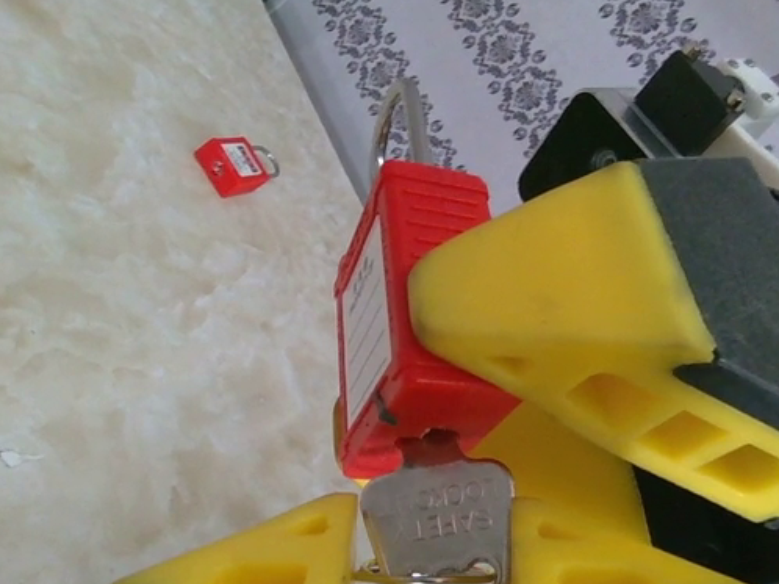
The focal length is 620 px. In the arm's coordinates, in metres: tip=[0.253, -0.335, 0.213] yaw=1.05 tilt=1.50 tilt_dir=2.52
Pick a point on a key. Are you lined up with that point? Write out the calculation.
Key: pixel (435, 509)
Where the gripper would land if it went straight down: (432, 530)
Error right in the image: about -0.006 m
Error up in the image: about -0.002 m
Image right, in the arm's axes = (cos(yaw), sin(yaw)) = (cos(1.05), sin(1.05)) = (0.498, 0.867)
Image up, in the arm's axes = (-sin(yaw), cos(yaw)) = (-0.867, 0.498)
Move = error right * image right + error up * image up = -0.006 * (0.498, 0.867) + (-0.002) * (-0.867, 0.498) = (-0.001, -0.006) m
Target = tip + move = (0.253, -0.335) + (-0.001, -0.006) = (0.252, -0.341) m
Length of the move = sqrt((-0.001)^2 + (-0.006)^2) = 0.006 m
Lined up (within 0.02 m)? 0.006 < 0.02, so yes
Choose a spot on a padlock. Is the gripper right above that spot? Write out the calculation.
Padlock: pixel (393, 343)
Where the gripper would land if it went straight down: (432, 530)
Error right in the image: about -0.026 m
Error up in the image: about 0.011 m
Image right, in the arm's axes = (cos(yaw), sin(yaw)) = (cos(1.05), sin(1.05)) = (0.498, 0.867)
Image up, in the arm's axes = (-sin(yaw), cos(yaw)) = (-0.867, 0.498)
Move = error right * image right + error up * image up = -0.026 * (0.498, 0.867) + 0.011 * (-0.867, 0.498) = (-0.022, -0.017) m
Target = tip + move = (0.253, -0.335) + (-0.022, -0.017) = (0.231, -0.352) m
Length of the move = sqrt((-0.022)^2 + (-0.017)^2) = 0.028 m
Lined up (within 0.02 m)? 0.028 >= 0.02, so no
